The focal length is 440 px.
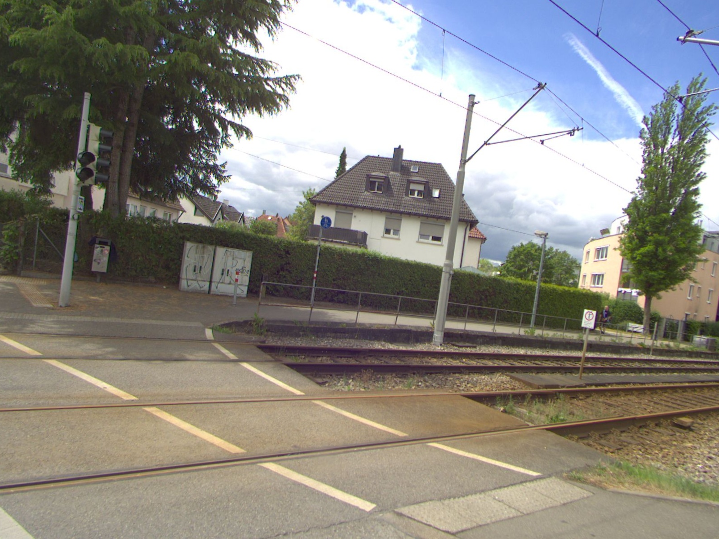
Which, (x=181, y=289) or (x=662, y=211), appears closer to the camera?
(x=181, y=289)

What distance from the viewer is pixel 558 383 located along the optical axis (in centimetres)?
984

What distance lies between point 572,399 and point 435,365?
116 inches

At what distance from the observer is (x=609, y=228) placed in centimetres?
5253

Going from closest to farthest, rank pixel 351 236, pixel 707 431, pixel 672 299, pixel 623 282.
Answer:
pixel 707 431 → pixel 351 236 → pixel 623 282 → pixel 672 299

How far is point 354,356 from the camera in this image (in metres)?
9.74

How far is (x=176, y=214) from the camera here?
51332 millimetres

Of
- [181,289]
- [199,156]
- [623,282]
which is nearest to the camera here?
[181,289]

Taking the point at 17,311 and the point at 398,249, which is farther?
the point at 398,249

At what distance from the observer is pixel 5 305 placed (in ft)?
26.5

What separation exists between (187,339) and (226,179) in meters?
7.87

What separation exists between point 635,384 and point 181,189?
573 inches

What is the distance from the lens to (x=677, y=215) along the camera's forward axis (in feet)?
106

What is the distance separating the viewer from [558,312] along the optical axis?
23.7m

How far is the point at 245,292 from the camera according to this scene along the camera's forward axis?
45.2ft

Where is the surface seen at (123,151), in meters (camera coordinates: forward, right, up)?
(12.58, -6.61, 3.17)

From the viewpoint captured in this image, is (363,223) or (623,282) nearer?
(363,223)

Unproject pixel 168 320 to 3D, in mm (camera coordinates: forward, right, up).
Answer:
(9099, -3917, -1017)

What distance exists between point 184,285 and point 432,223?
22.0m

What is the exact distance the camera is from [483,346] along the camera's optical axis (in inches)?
590

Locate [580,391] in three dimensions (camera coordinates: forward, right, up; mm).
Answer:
(9035, 4556, -2426)

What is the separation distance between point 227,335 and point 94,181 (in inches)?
152

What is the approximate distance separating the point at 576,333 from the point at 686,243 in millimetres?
18265
